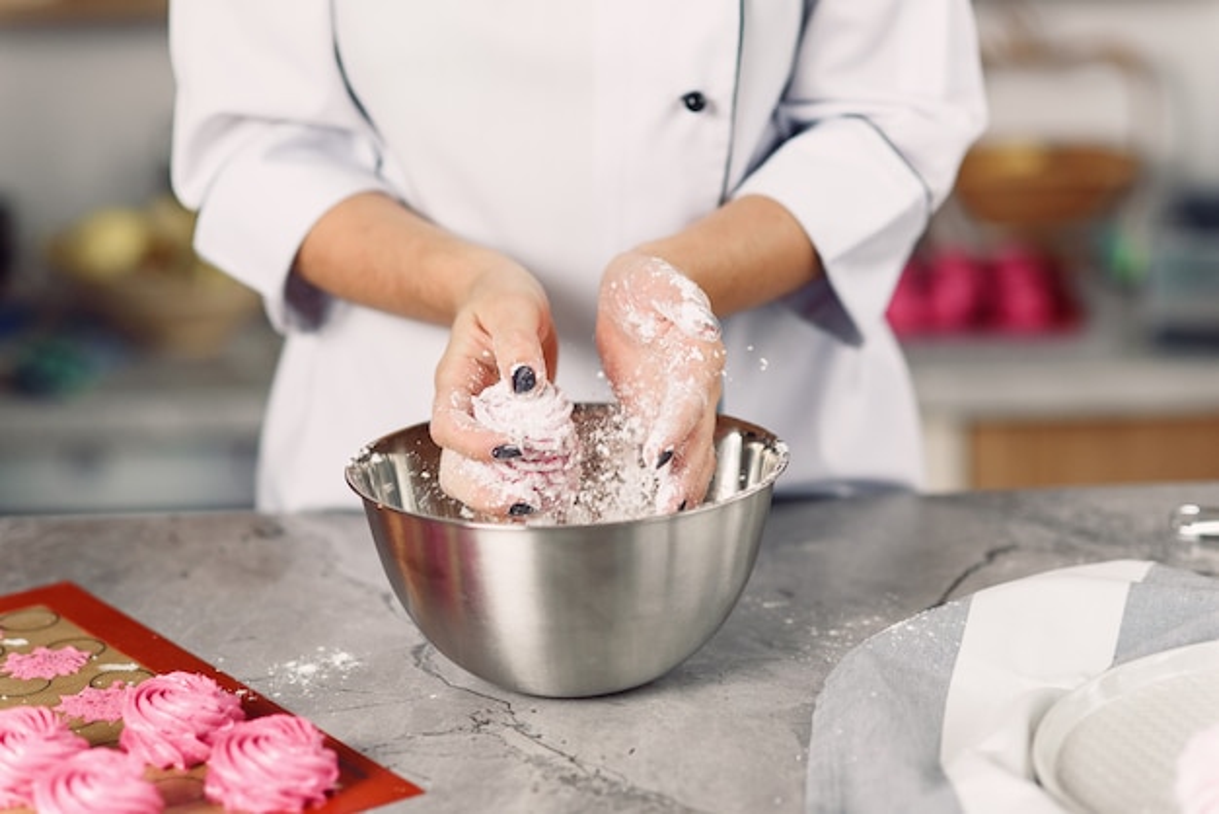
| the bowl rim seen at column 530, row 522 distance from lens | 4 ft |
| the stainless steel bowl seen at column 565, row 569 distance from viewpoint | 4 ft |
